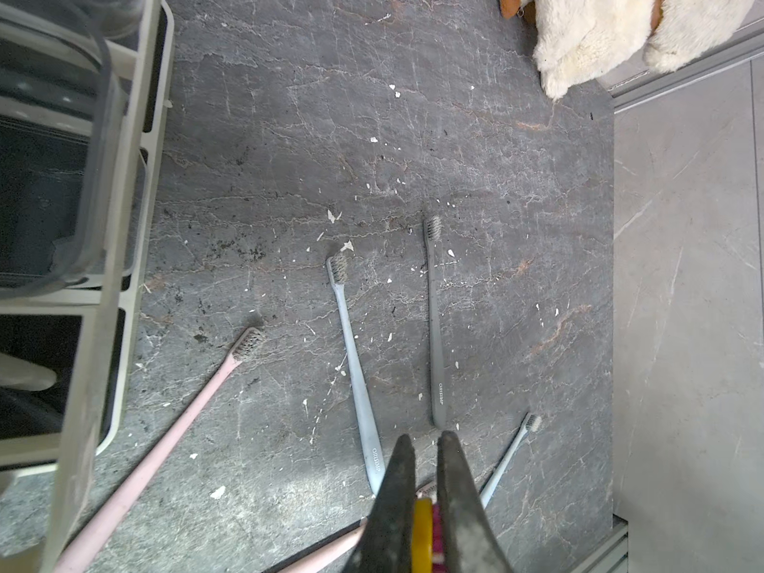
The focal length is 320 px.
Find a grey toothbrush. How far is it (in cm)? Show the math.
Location: (433, 223)
Edges: (432, 216), (438, 427)
Span in the image = √((438 − 432)² + (427 − 216)²) = 211 px
Real span ≈ 18.4 cm
Distance = focal length × real span ÷ span in the image = 320 × 18.4 ÷ 211 = 27.9 cm
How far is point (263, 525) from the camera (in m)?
0.21
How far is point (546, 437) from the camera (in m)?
0.41
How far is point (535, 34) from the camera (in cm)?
43.3
